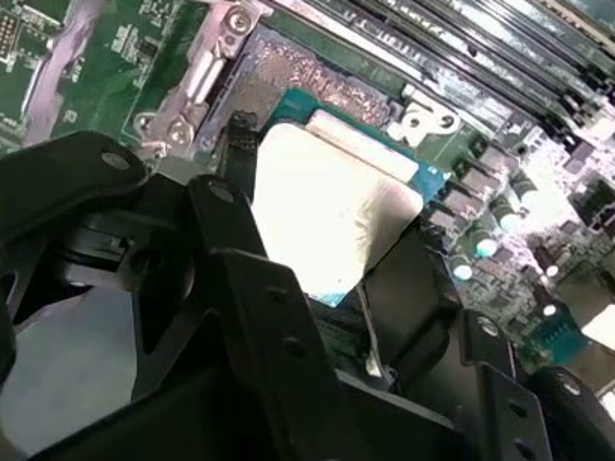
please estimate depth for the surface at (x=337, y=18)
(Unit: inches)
Estimated at 7.7 in.
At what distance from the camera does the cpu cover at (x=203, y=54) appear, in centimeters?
Depth: 19.7 cm.
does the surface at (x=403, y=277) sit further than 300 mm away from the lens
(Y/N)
N
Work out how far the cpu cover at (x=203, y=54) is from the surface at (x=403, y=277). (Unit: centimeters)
About 10.4 cm apart.
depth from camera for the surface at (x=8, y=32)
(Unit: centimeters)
I'd estimate 19.7 cm.
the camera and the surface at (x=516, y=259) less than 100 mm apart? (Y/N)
N
